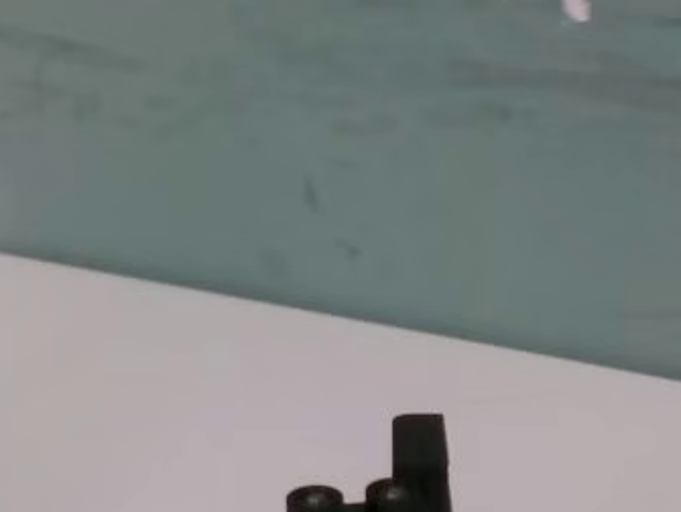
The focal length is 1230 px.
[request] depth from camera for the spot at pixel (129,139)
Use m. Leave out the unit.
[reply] 0.504
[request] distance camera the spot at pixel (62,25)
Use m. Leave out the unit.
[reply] 0.501
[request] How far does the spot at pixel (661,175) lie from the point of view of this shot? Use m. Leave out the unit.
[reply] 0.393
